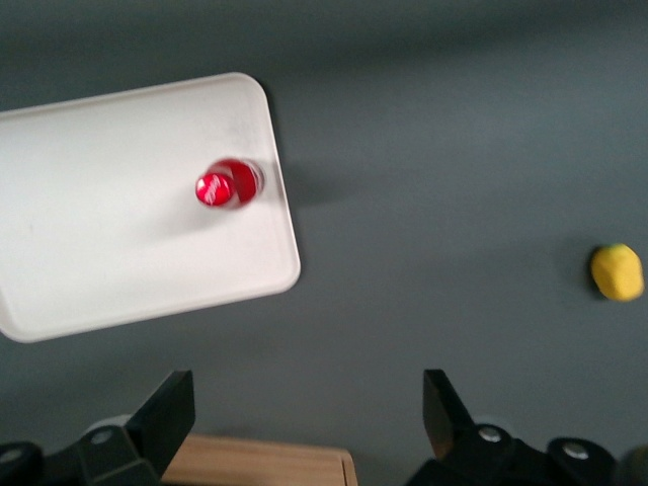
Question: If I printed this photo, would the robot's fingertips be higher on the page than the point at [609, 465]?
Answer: yes

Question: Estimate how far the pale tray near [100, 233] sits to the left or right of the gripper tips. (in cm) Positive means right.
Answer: -26.8

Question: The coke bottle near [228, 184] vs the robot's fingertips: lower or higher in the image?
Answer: higher

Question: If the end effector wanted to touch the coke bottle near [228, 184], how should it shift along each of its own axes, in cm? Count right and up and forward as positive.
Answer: [-6.9, +7.9, +16.0]

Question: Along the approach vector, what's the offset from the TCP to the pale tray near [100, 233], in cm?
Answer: 31.9

